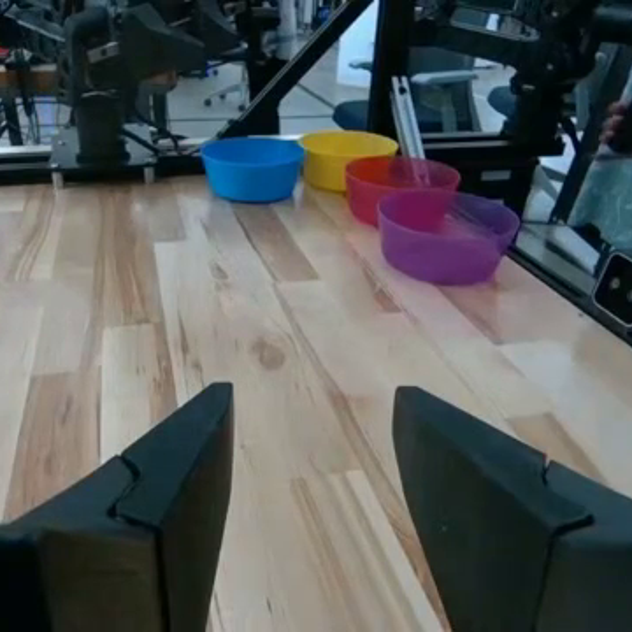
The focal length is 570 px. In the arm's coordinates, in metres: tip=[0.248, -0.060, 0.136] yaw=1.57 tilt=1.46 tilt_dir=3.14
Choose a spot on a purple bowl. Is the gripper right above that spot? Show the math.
Purple bowl: at (450, 248)
Spot straight below the gripper: below the image
Offset right in the image: about 0.136 m
Offset up in the image: about 0.340 m
Image right, in the arm's axes = (cos(yaw), sin(yaw)) = (cos(1.57), sin(1.57)) = (0.001, 1.000)
Image up, in the arm's axes = (-sin(yaw), cos(yaw)) = (-1.000, 0.001)
Move = offset right * image right + offset up * image up = 0.136 * (0.001, 1.000) + 0.340 * (-1.000, 0.001) = (-0.340, 0.136) m
New position = tip + move = (0.248, -0.060) + (-0.340, 0.136) = (-0.092, 0.076) m
Distance to move = sqrt((-0.340)^2 + 0.136^2) = 0.366 m
Lined up (within 0.02 m)? 0.366 >= 0.02, so no
